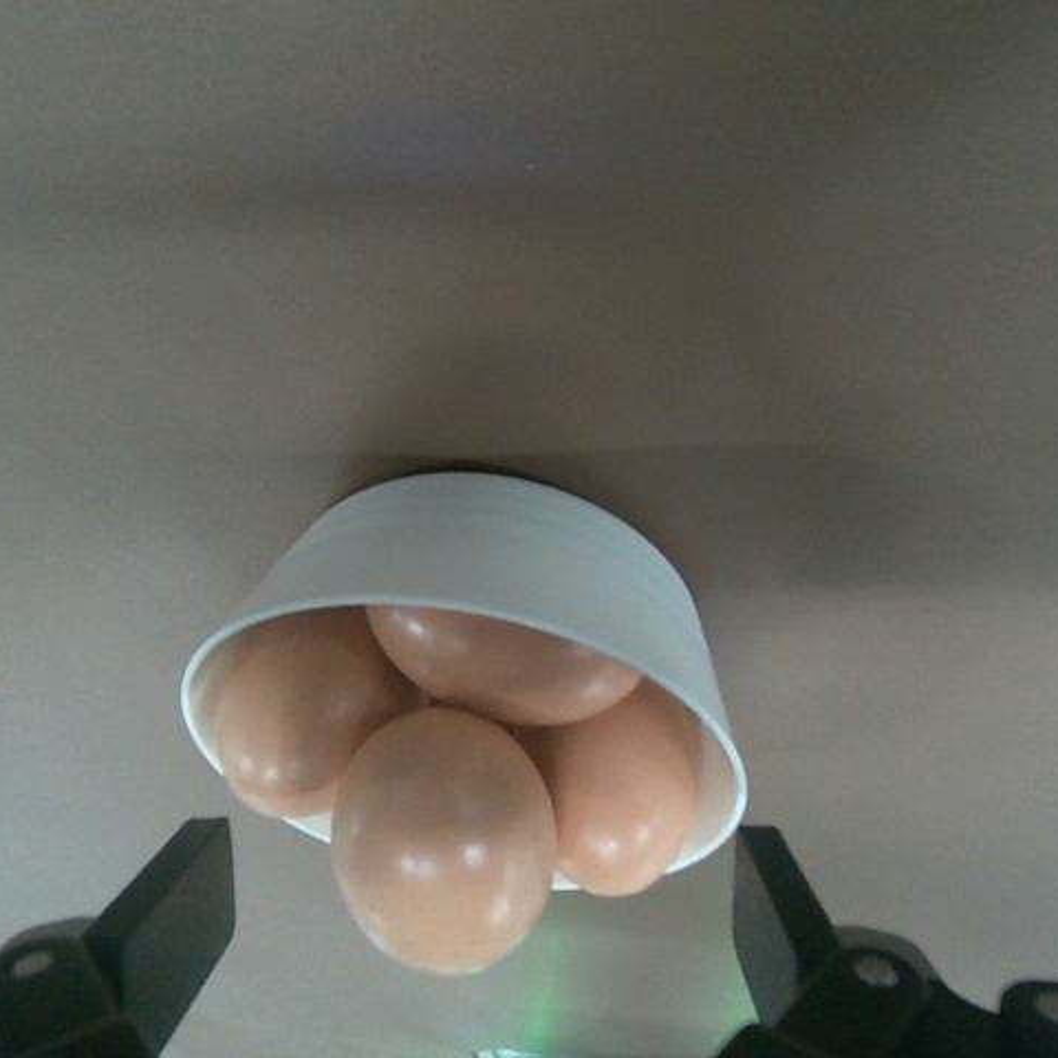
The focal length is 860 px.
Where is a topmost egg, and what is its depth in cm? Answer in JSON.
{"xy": [444, 838], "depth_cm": 15.2}
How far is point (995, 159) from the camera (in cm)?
12.3
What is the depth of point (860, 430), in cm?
16.0
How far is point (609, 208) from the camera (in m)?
0.136
